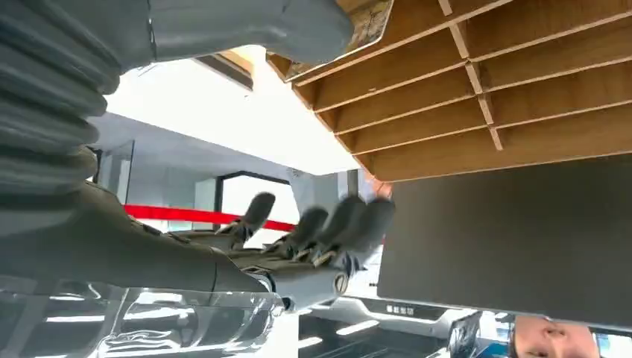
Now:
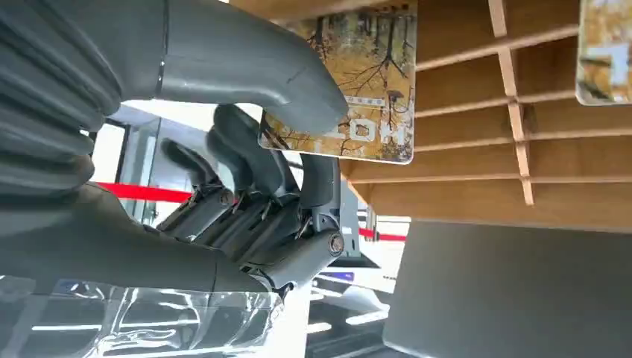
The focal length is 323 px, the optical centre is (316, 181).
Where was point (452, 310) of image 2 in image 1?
[442, 253]
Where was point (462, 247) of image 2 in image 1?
[444, 199]
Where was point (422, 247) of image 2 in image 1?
[409, 206]
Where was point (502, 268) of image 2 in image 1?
[480, 210]
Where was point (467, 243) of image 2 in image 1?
[448, 196]
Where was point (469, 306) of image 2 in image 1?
[455, 247]
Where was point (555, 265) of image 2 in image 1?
[523, 200]
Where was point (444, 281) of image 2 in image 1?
[432, 230]
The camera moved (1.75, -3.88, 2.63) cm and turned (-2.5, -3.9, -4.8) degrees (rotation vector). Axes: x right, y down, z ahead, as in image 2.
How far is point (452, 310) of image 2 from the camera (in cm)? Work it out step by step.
In image 1: (442, 253)
Lens distortion: small
Corrected for the turn = (442, 253) rotated by (2.5, 3.9, 4.8) degrees = (461, 252)
Shift in y = 252 - 310 = -58 px
Pixels from centre = 252 - 181 = 71 px
Depth = (focal length × move down - pixels from centre × move ahead) / shift = (323 × (-3.88) - 71 × 2.63) / (-58) = (-1253.24 - 186.73) / (-58) = -1439.97 / (-58) = 24.8 cm
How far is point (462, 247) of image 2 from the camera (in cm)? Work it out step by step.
In image 1: (444, 199)
Lens distortion: small
Corrected for the turn = (444, 199) rotated by (2.5, 3.9, 4.8) degrees = (468, 197)
Shift in y = 197 - 247 = -50 px
Pixels from centre = 197 - 181 = 16 px
Depth = (focal length × move down - pixels from centre × move ahead) / shift = (323 × (-3.88) - 16 × 2.63) / (-50) = (-1253.24 - 42.08) / (-50) = -1295.32 / (-50) = 25.9 cm
